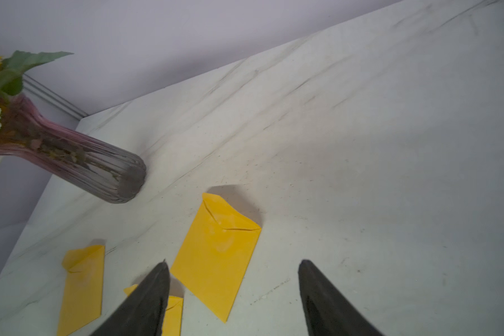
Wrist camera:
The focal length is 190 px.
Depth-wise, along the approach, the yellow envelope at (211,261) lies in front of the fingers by 4.5 in.
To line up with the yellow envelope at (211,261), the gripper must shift left.
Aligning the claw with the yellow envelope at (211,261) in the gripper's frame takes 1.1 in left and 5.5 in down.
